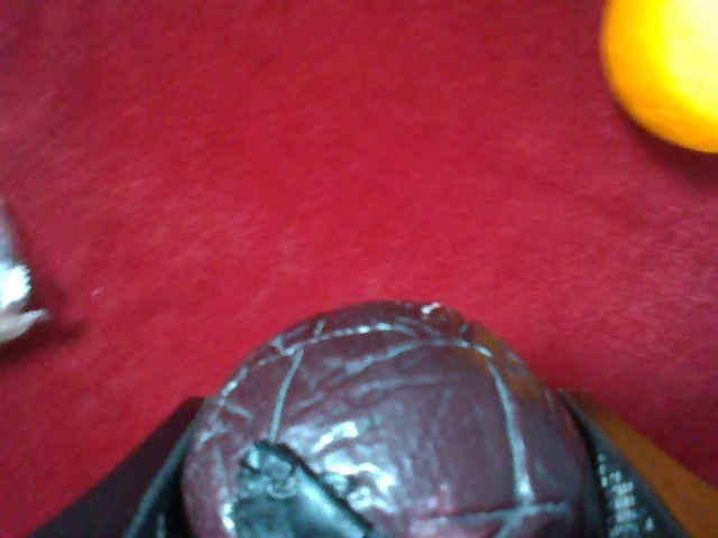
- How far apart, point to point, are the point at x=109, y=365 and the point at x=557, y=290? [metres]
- approximately 0.171 metres
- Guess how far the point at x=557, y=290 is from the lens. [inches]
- approximately 10.1 inches
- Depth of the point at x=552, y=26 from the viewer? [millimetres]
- approximately 235 millimetres
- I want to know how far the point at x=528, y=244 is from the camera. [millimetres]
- approximately 252 millimetres
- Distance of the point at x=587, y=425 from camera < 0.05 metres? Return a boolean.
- false
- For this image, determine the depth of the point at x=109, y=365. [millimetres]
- approximately 261 millimetres
